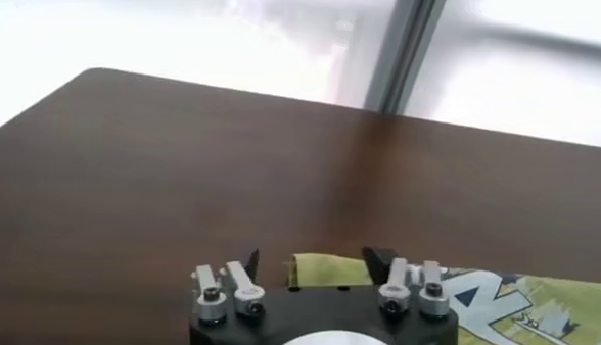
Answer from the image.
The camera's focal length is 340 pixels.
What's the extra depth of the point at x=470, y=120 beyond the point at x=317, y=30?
11.7 centimetres

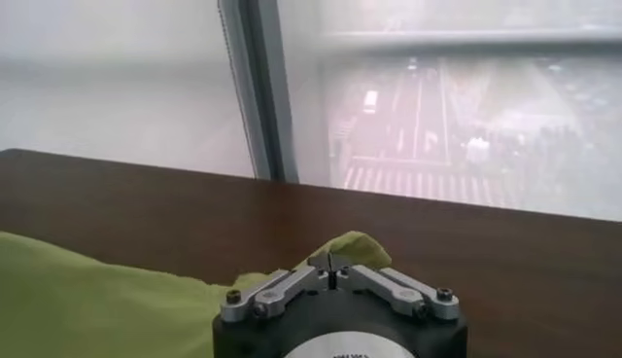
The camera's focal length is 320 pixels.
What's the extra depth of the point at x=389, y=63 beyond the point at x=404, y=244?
15.7 centimetres

